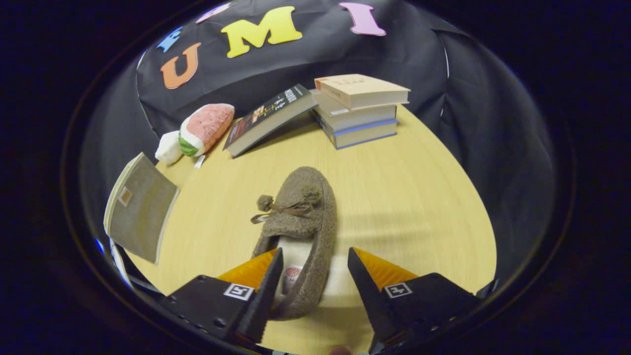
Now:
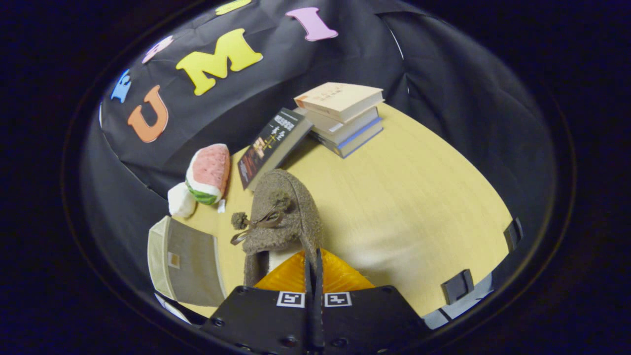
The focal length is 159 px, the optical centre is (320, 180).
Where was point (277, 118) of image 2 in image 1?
[287, 91]
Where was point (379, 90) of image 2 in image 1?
[405, 90]
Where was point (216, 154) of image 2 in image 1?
[219, 111]
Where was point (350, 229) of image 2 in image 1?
hidden
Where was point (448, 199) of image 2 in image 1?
[438, 236]
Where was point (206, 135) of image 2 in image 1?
[222, 95]
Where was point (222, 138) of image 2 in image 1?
[233, 100]
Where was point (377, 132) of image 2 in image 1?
[387, 135]
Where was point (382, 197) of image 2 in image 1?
[356, 204]
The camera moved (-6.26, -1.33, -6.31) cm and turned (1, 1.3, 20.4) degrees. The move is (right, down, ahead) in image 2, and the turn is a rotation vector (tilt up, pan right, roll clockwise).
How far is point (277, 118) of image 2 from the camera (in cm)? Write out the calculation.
Match in image 1: (287, 91)
Lens distortion: too large to triangulate
Estimated depth: about 45.0 cm
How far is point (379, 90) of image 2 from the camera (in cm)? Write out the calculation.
Match in image 1: (405, 90)
Lens distortion: too large to triangulate
Estimated depth: about 34.2 cm
